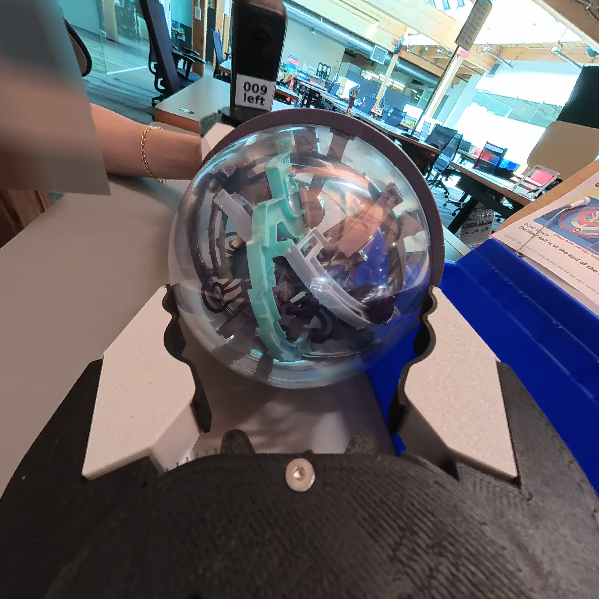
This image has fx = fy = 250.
1. Estimate depth: the surface at 407,324. Use cm. Reply in plain English.
Roughly 12.9 cm.
2. Say how much deeper the surface at 588,112 sits than the surface at 595,166. Use cm. Reply in plain English.
By about 96.2 cm.
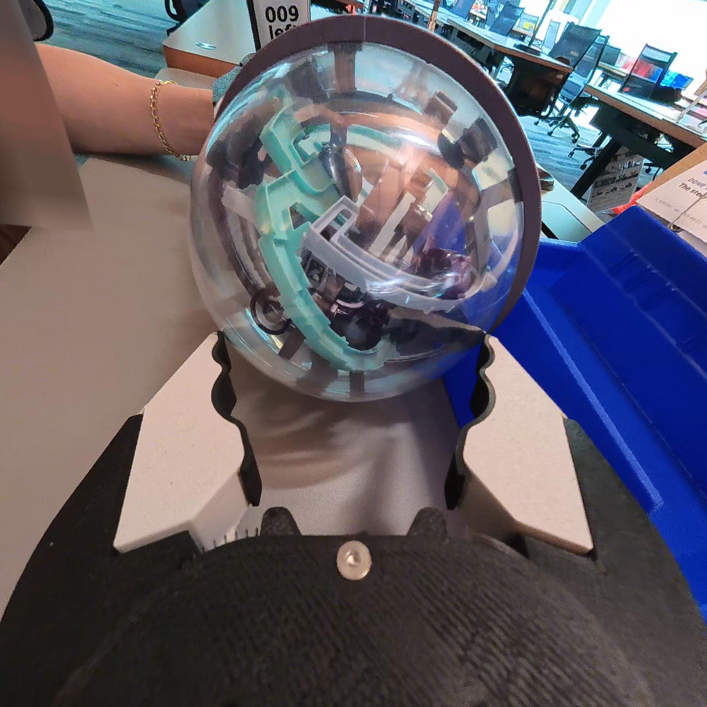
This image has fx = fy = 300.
3. Estimate depth: the surface at 696,70. Use cm. Reply in plain English.
Roughly 407.9 cm.
4. Say how much deeper the surface at 503,80 sits than the surface at 697,370. Use cm. Reply in plain English.
By about 316.4 cm.
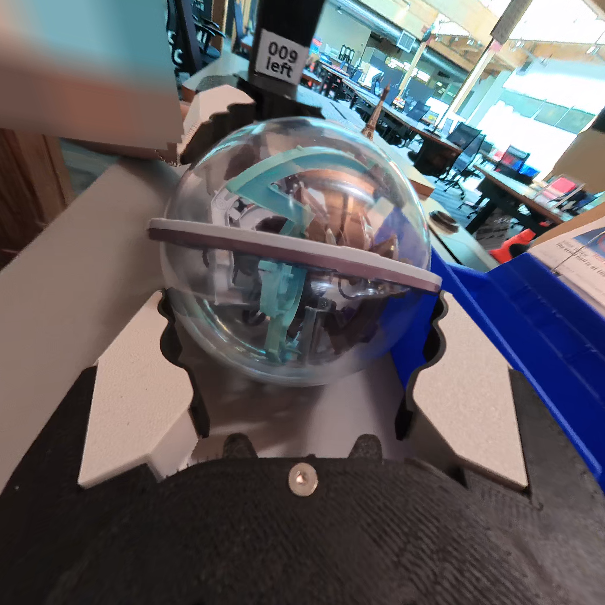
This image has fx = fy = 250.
5. Estimate depth: the surface at 57,376. Use cm. Reply in plain English.
Roughly 14.6 cm.
6. Say how much deeper the surface at 412,136 sits than the surface at 414,465. Use cm. Reply in plain English.
By about 301.6 cm.
